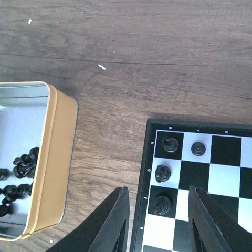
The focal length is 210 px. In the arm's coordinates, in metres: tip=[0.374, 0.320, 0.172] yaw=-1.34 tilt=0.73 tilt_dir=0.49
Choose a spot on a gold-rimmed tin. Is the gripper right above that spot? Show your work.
Gold-rimmed tin: pixel (58, 152)
Where the gripper would land: (185, 189)
Error right in the picture ≈ -0.155 m
Error up in the picture ≈ 0.044 m
Picture right, in the arm's axes = (cos(yaw), sin(yaw)) = (cos(-1.34), sin(-1.34)) = (0.229, -0.973)
Picture up, in the arm's axes = (-sin(yaw), cos(yaw)) = (0.973, 0.229)
Move = error right × picture right + error up × picture up = -0.155 × (0.229, -0.973) + 0.044 × (0.973, 0.229) = (0.007, 0.161) m
Target = tip + move = (0.374, 0.320) + (0.007, 0.161) = (0.381, 0.481) m
Distance to move = √(0.007² + 0.161²) = 0.161 m
Lined up (within 0.02 m)? 0.161 ≥ 0.02, so no
